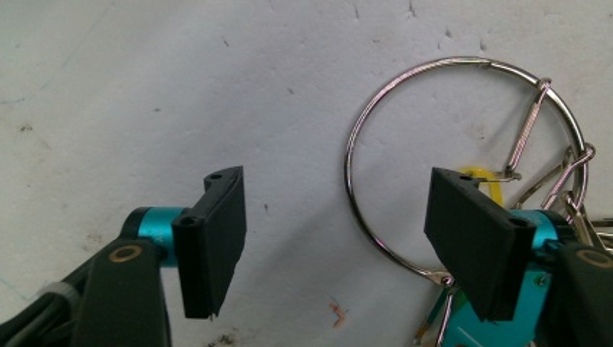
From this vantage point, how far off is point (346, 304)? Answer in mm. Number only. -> 131
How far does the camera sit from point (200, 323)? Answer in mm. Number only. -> 135
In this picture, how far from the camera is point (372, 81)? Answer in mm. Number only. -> 122
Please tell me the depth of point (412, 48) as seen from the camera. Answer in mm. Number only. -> 120
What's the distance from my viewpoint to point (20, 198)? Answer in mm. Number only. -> 133
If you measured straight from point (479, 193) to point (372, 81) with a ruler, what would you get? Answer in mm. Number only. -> 62
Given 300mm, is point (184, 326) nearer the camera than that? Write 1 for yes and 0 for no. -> 1
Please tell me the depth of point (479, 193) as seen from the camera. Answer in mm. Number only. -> 78
